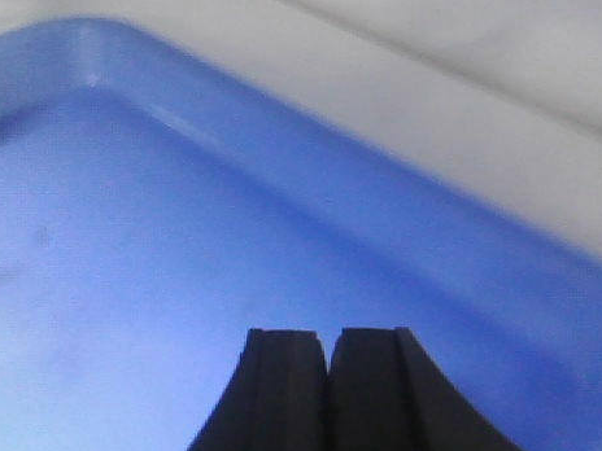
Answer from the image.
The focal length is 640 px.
Is the camera more than 100 mm away from the point at (553, 388)? (yes/no)
yes
Measured from the camera, is the point at (504, 404) farther than the point at (271, 266)? (yes/no)
no
need distance the point at (553, 388) to the point at (59, 231)
Report lengths in millimeters. Tell me briefly.
192 mm
In this picture, how far from the camera is the point at (310, 281)? Report lengths in millimeters. Tell me briefly.
Estimated at 247 mm.
The point at (59, 231) vs the point at (391, 117): is the first one nearer the camera? (yes/no)
yes
Looking at this photo, what's the depth of the point at (476, 319)? Report lengths in millimeters. Tell me briefly.
Around 237 mm.
If you stretched a string from the point at (476, 319) straight to the point at (271, 266), how long would it be? Report lengths in millimeters. Tell me briefly.
approx 80 mm
